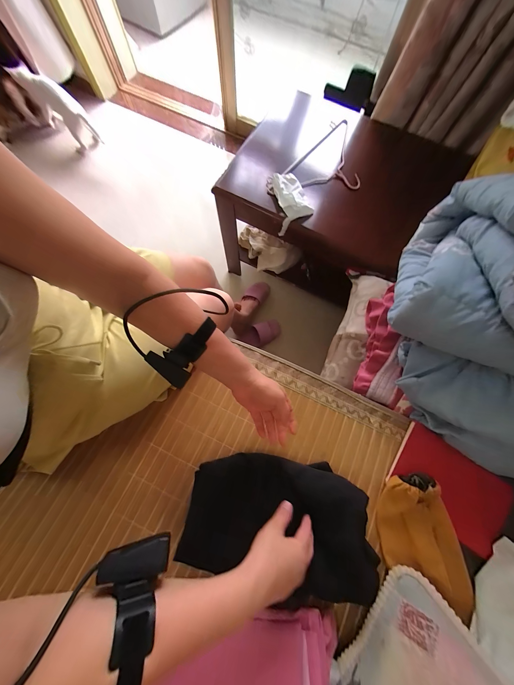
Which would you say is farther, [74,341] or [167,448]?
[167,448]

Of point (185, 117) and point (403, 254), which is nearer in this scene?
point (403, 254)

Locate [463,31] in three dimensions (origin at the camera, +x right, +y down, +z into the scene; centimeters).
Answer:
(48.6, -73.3, 51.6)

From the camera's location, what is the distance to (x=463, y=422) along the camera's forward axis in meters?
0.393

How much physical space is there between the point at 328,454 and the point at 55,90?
171.8 cm

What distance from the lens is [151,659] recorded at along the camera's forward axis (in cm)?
20.1

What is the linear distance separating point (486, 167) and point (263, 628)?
1036mm

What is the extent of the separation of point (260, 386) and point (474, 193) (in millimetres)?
535

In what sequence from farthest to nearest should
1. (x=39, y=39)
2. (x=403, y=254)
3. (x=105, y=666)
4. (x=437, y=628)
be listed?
(x=39, y=39), (x=403, y=254), (x=437, y=628), (x=105, y=666)

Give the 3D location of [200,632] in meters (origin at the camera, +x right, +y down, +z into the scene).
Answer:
(-0.056, 0.289, 0.218)

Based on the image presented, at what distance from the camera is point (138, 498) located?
40.8cm

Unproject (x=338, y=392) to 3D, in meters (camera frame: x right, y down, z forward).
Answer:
(0.179, 0.111, 0.482)

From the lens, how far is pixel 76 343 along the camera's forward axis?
1.038 feet

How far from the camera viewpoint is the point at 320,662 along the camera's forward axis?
0.313 meters

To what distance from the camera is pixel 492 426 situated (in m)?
0.371

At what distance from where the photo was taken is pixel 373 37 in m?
0.903

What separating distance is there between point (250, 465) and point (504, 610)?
43.9 cm

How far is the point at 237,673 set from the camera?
1.028 feet

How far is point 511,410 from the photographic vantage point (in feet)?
1.177

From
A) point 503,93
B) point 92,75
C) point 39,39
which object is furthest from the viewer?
point 92,75

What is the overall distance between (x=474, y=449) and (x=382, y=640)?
13.02 inches

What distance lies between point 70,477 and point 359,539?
541 mm

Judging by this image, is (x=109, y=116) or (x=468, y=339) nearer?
(x=468, y=339)
